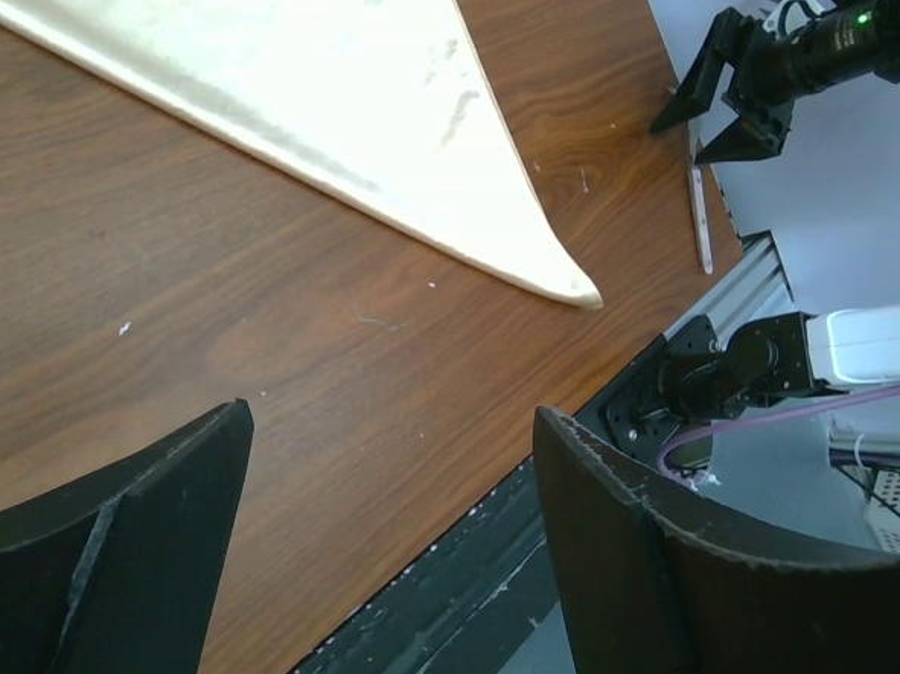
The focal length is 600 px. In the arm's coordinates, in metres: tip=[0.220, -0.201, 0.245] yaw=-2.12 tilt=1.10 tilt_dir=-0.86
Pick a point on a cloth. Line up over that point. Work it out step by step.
Cloth: at (326, 60)
Going straight down, the gripper lands at: (191, 416)
Offset right in the image ≈ 0.074 m
Offset up in the image ≈ 0.251 m
Image right, in the arm's axes = (cos(yaw), sin(yaw)) = (cos(-2.12), sin(-2.12)) = (-0.522, -0.853)
Image up, in the arm's axes = (-sin(yaw), cos(yaw)) = (0.853, -0.522)
Move = offset right × image right + offset up × image up = 0.074 × (-0.522, -0.853) + 0.251 × (0.853, -0.522) = (0.175, -0.194) m
New position = tip + move = (0.220, -0.201) + (0.175, -0.194) = (0.395, -0.395) m
Length of the move = √(0.175² + (-0.194)²) = 0.261 m
Lined up before the move (within 0.02 m)? 0.261 ≥ 0.02, so no
